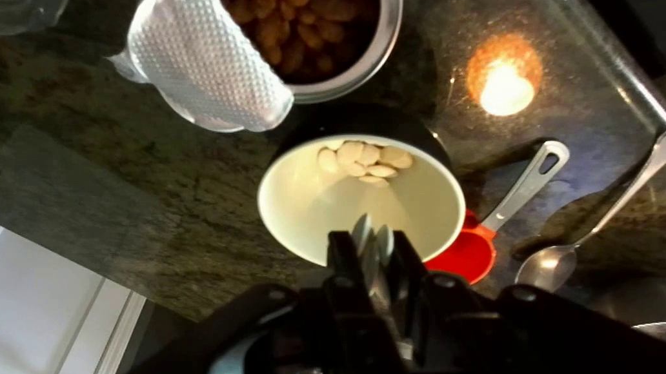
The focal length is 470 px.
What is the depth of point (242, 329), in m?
0.11
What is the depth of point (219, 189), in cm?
37.4
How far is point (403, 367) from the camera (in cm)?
8.9
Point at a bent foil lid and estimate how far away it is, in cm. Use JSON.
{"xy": [190, 54], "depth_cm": 20.3}
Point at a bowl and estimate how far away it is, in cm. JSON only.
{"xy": [313, 200], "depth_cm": 31.0}
